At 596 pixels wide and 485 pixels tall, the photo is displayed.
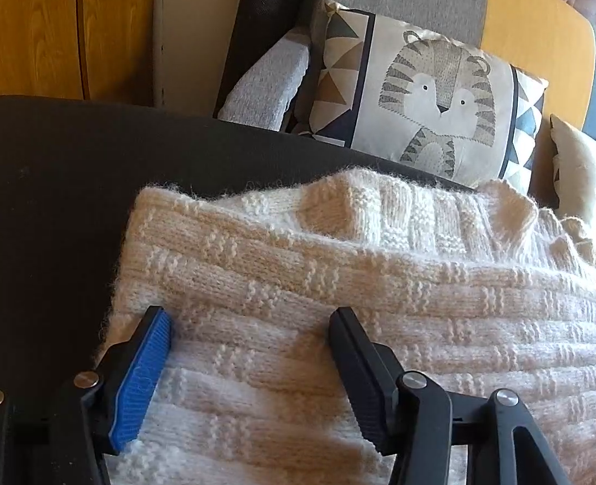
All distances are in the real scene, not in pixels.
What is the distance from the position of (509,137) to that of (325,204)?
60.7 centimetres

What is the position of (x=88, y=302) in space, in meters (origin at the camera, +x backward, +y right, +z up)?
(-0.136, -0.098, -0.030)

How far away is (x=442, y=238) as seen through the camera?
18.1cm

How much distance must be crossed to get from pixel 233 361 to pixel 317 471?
0.049 m

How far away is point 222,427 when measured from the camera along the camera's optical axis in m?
0.096

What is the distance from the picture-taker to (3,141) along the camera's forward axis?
8.13 inches

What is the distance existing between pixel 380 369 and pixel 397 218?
0.105 m

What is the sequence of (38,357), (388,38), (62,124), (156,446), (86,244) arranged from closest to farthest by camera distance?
1. (156,446)
2. (38,357)
3. (86,244)
4. (62,124)
5. (388,38)

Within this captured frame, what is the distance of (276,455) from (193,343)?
4.9cm

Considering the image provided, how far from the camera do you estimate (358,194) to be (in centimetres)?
17.0

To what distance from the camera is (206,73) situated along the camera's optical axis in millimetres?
1019

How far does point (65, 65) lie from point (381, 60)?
2.357 ft

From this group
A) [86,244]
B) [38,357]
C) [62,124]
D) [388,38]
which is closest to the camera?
[38,357]

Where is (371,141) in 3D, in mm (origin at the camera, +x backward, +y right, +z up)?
(-601, 142, 185)

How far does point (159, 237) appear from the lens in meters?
0.127

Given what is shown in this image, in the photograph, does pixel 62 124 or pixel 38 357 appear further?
pixel 62 124

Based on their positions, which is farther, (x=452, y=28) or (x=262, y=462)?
(x=452, y=28)

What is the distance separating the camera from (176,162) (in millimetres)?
223

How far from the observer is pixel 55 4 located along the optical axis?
0.448m

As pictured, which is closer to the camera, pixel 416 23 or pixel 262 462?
pixel 262 462

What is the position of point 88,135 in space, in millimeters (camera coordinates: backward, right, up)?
(-229, -172, 89)

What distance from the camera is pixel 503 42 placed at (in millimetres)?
566

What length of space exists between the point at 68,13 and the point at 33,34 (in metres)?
0.123
